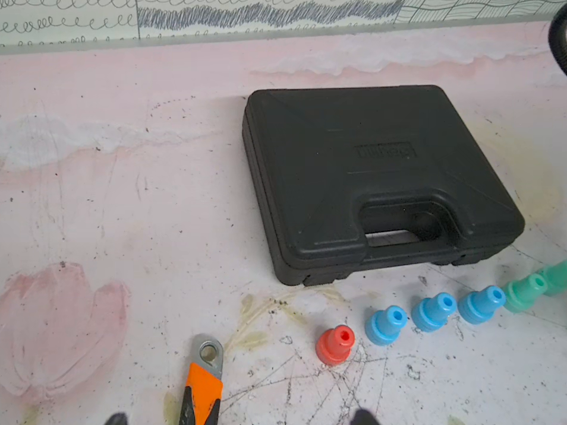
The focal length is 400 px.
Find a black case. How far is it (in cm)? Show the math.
Pixel: (364, 160)
Endpoints: (370, 88), (395, 265)
Size in the image = √((395 - 370)² + (265 - 88)²) = 179 px
Physical size ≈ 18.3 cm
Depth = focal length · physical size / size in the image = 400 · 18.3 / 179 = 40.9 cm
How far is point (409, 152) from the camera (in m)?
0.389
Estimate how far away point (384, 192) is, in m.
0.359
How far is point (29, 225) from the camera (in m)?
0.369
